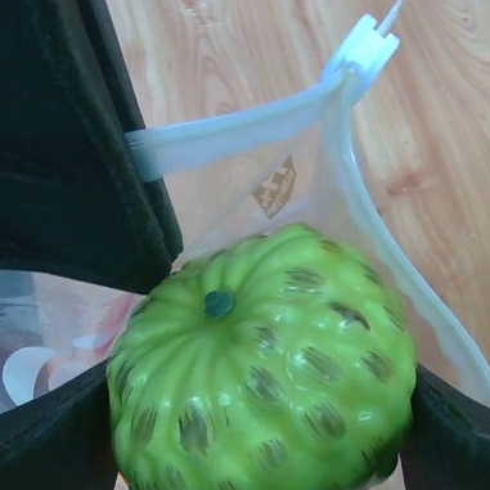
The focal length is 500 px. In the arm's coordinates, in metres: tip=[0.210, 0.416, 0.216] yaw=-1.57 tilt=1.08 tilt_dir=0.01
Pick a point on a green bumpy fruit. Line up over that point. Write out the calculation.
Green bumpy fruit: at (264, 367)
Where the gripper would land: (262, 368)
Offset right in the picture ≈ 0.003 m
Offset up in the picture ≈ -0.004 m
Picture right, in the arm's axes = (cos(yaw), sin(yaw)) = (cos(-1.57), sin(-1.57)) = (0.001, -1.000)
Picture up, in the arm's axes = (-sin(yaw), cos(yaw)) = (1.000, 0.001)
Move = offset right × picture right + offset up × picture up = 0.003 × (0.001, -1.000) + (-0.004) × (1.000, 0.001) = (-0.004, -0.003) m
New position = tip + move = (0.210, 0.416) + (-0.004, -0.003) = (0.206, 0.413) m
Distance to move = √((-0.004)² + (-0.003)²) = 0.005 m
Lined up before the move (within 0.02 m)? 0.005 < 0.02, so yes
